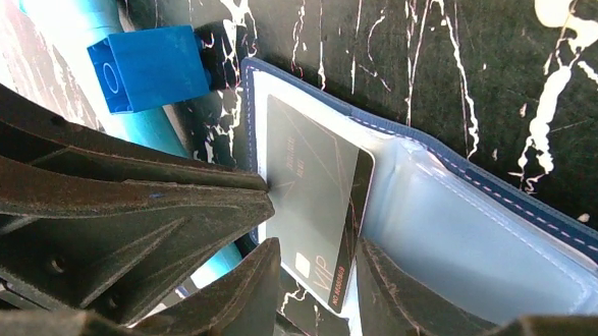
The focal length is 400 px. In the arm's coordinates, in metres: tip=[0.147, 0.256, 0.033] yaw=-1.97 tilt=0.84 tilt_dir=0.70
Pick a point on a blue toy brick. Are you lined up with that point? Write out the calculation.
Blue toy brick: at (148, 69)
Spot straight below the gripper: (335, 237)
Gap right in the image ~ -0.091 m
Gap up in the image ~ 0.053 m
Image right, in the arm's axes = (cos(yaw), sin(yaw)) = (cos(-1.97), sin(-1.97)) = (-0.389, -0.921)
Image up, in the arm's axes = (-sin(yaw), cos(yaw)) = (0.921, -0.389)
Move = gap right * image right + gap up * image up = -0.091 * (-0.389, -0.921) + 0.053 * (0.921, -0.389) = (0.084, 0.063) m
Goal = tip + move = (0.147, 0.256) + (0.084, 0.063) = (0.231, 0.319) m
Length of the move = sqrt(0.084**2 + 0.063**2) = 0.105 m
Lined up (within 0.02 m)? 0.105 >= 0.02, so no
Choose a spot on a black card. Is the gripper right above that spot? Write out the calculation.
Black card: at (319, 173)
Spot straight below the gripper: (335, 237)
Gap right in the image ~ -0.008 m
Gap up in the image ~ 0.025 m
Image right, in the arm's axes = (cos(yaw), sin(yaw)) = (cos(-1.97), sin(-1.97)) = (-0.389, -0.921)
Image up, in the arm's axes = (-sin(yaw), cos(yaw)) = (0.921, -0.389)
Move = gap right * image right + gap up * image up = -0.008 * (-0.389, -0.921) + 0.025 * (0.921, -0.389) = (0.026, -0.002) m
Goal = tip + move = (0.147, 0.256) + (0.026, -0.002) = (0.173, 0.254) m
Length of the move = sqrt(0.026**2 + (-0.002)**2) = 0.026 m
Lined up (within 0.02 m)? 0.026 >= 0.02, so no
